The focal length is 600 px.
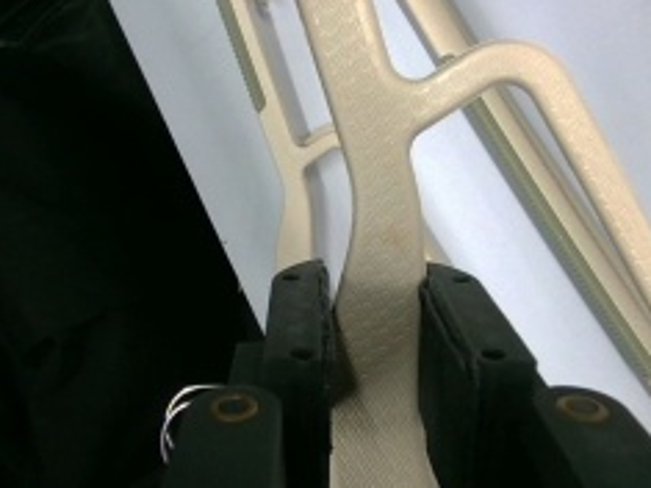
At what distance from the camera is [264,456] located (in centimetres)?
5.9

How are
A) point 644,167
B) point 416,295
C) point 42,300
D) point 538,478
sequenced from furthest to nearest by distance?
point 42,300, point 644,167, point 416,295, point 538,478

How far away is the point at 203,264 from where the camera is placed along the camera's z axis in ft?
1.092

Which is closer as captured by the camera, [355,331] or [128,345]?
[355,331]

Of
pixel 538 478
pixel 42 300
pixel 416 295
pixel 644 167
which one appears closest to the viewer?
pixel 538 478

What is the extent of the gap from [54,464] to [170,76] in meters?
0.194

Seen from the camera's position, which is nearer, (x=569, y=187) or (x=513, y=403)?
(x=513, y=403)

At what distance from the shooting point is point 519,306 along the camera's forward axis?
0.246 metres

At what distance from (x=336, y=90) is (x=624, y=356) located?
0.205m

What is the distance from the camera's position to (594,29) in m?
0.237

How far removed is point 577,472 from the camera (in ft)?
0.188

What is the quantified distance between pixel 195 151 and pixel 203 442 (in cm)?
22.1

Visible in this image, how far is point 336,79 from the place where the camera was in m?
0.083

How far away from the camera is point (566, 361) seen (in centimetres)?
24.3

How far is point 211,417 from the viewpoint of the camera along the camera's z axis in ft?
0.215

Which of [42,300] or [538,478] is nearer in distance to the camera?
[538,478]

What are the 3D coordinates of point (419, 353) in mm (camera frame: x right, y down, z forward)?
(14, 16, 89)

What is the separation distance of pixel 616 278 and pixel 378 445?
0.597ft

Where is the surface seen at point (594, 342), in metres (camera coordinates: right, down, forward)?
(0.108, 0.040, 0.241)

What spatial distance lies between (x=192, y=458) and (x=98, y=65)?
1.147 ft

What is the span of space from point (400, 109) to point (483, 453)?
46mm

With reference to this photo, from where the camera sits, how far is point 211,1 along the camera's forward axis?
265 millimetres

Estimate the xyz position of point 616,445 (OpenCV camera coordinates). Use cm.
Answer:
(3.0, 2.1, 6.1)
